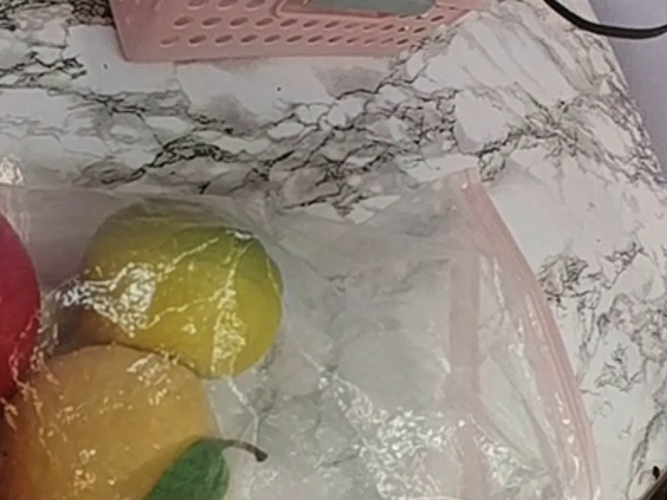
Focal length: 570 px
**Is point (340, 265) nearer the camera than point (372, 125) is?
(1) Yes
(2) No**
(1)

**Compared with point (175, 403), is point (340, 14) farther from the camera?
(1) No
(2) Yes**
(2)

**Please verify whether the lens is less than 140 millimeters from point (330, 438).
(1) Yes
(2) No**
(2)

